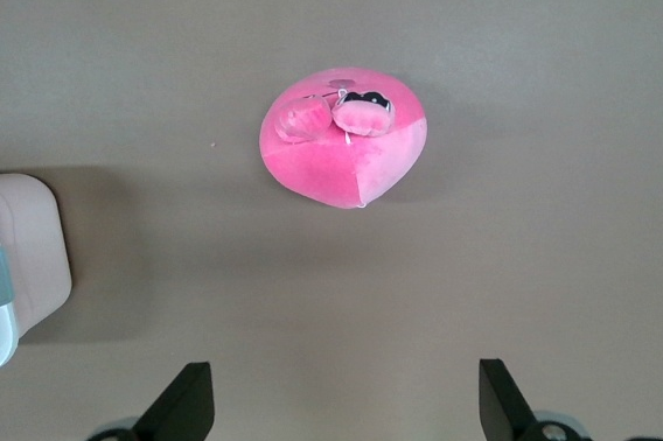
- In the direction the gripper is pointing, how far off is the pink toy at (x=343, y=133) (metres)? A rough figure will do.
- Roughly 0.28 metres
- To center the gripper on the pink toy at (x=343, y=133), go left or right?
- Left
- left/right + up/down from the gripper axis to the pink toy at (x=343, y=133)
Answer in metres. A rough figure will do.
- Left by 0.02 metres, up by 0.09 metres
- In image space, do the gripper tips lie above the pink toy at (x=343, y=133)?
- No
